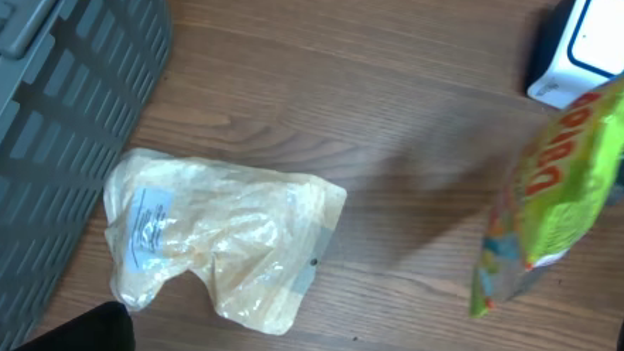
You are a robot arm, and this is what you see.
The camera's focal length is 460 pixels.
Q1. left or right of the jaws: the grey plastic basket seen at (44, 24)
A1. left

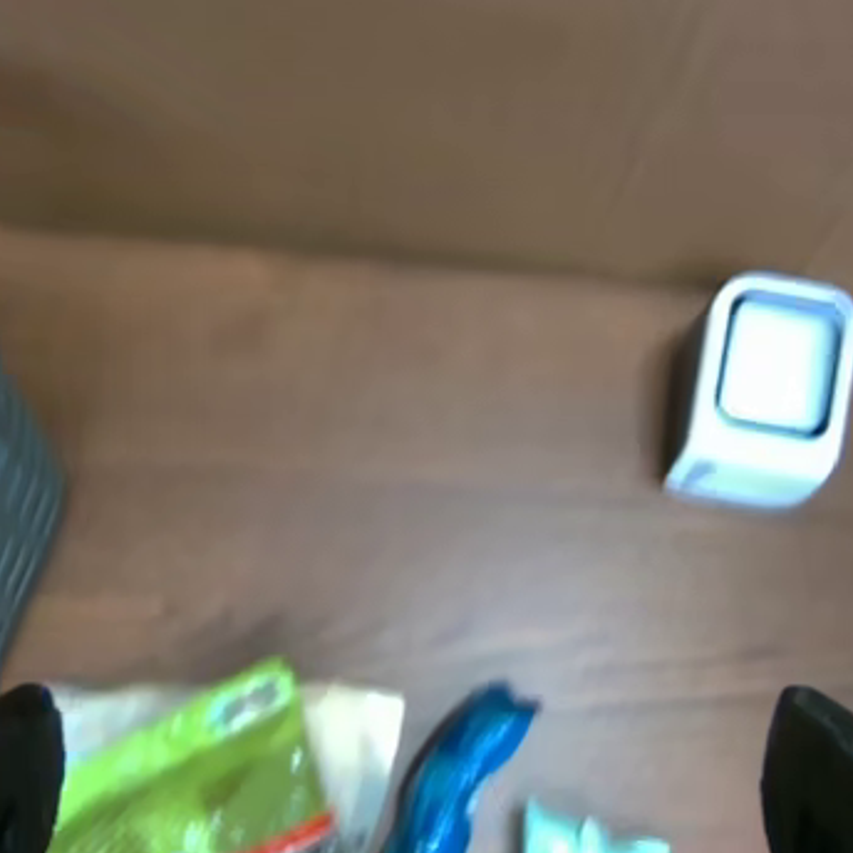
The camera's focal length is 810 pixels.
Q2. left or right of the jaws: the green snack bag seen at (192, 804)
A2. left

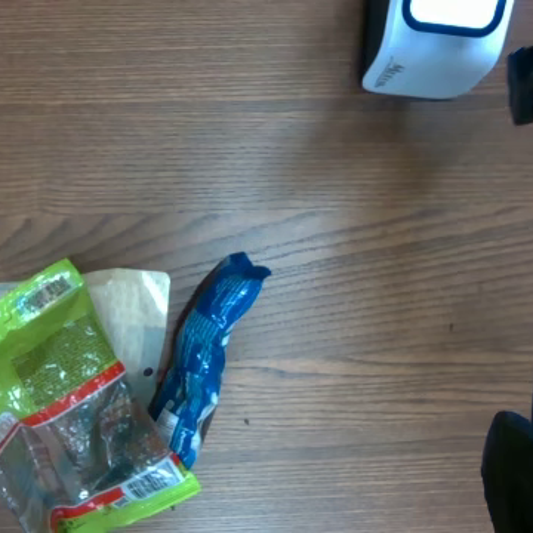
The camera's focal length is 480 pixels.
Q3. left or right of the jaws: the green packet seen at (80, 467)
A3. left

